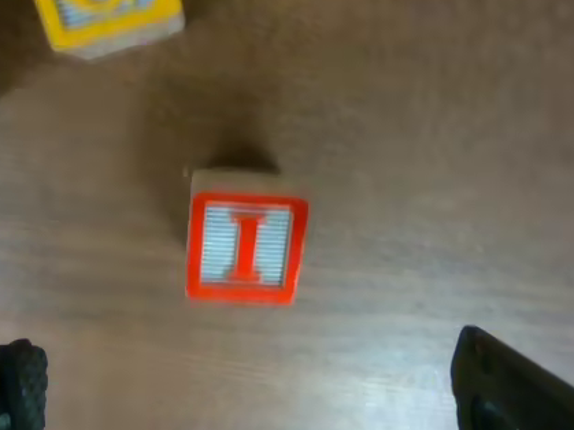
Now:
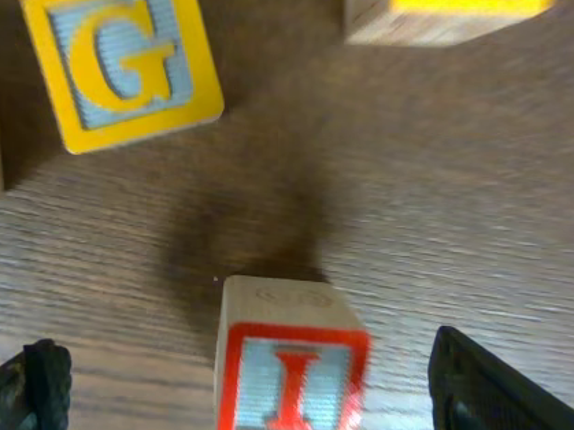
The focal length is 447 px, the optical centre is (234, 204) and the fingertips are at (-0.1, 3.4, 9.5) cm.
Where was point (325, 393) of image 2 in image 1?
[273, 249]
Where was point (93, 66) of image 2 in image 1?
out of view
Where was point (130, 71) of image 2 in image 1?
out of view
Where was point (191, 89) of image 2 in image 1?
out of view
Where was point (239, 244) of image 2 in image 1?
[202, 142]
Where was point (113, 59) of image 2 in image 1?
out of view
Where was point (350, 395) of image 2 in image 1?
[293, 250]
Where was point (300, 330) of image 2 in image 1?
[251, 197]
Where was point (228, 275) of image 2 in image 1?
[194, 169]
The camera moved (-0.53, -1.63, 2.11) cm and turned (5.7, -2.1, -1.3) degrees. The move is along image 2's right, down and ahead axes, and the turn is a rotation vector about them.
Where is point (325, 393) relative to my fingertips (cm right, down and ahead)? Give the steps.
Match in image 1: (273, 249)
Lens distortion: small
Corrected for the turn = (273, 249) rotated by (-5.7, 2.1, 1.3) degrees = (289, 296)
Disparity in y = 296 - 393 = -97 px
Pixels from centre = 296 - 204 = 92 px
Depth = (focal length * move down - pixels from centre * move ahead) / disparity = (447 * (-1.63) - 92 * 2.11) / (-97) = (-728.61 - 194.12) / (-97) = -922.73 / (-97) = 9.5 cm
Right of the camera = (x - centre x) * depth / focal length = (325 - 234) * 9.5 / 447 = 1.9 cm
Down from the camera = (y - centre y) * depth / focal length = (393 - 204) * 9.5 / 447 = 4.0 cm
From the fingertips = (right, down, depth) - fingertips = (1.9, 4.0, 9.5) - (-0.1, 3.4, 9.5) = (2.0, 0.6, 0.0) cm
Would closing now pinch that exact spot? maybe
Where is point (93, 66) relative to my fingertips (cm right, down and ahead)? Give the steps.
Match in image 1: out of view, so can't triangulate
Depth ≈ 8.2 cm
Right of the camera = (x - centre x) * depth / focal length = (93 - 234) * 8.2 / 447 = -2.6 cm
Down from the camera = (y - centre y) * depth / focal length = (66 - 204) * 8.2 / 447 = -2.5 cm
From the fingertips = (right, down, depth) - fingertips = (-2.6, -2.5, 8.2) - (-0.1, 3.4, 9.5) = (-2.5, -5.9, -1.3) cm
Would closing now pinch that exact spot? no
